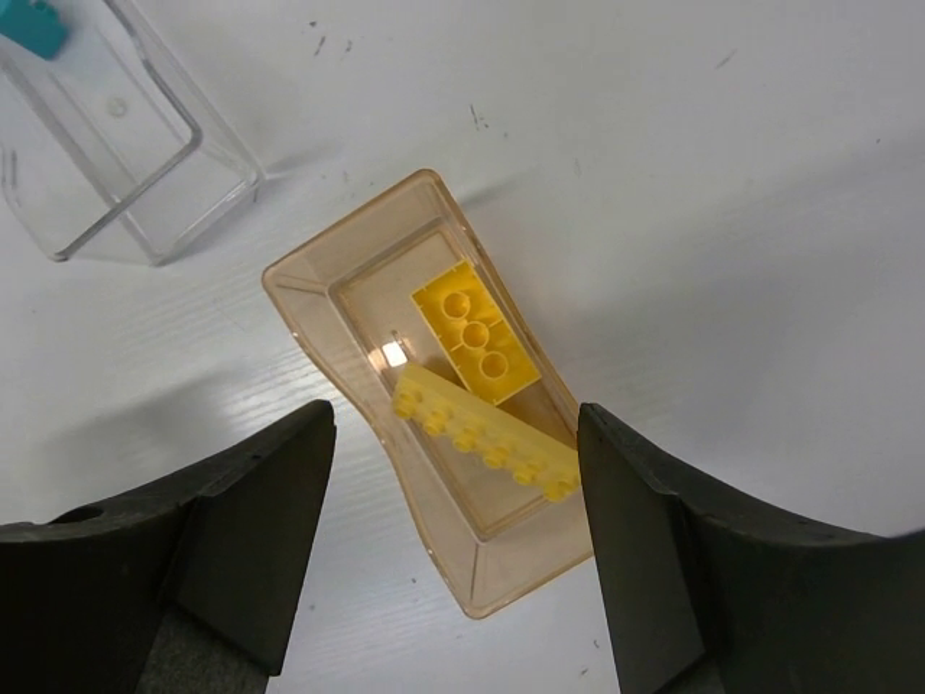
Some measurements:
remaining fingertip advance to the small teal lego: 8 inches.
jaw tip to the yellow brick located at (457,307) distance: 4 inches.
sideways offset of the small teal lego from fingertips: Left by 8 inches.
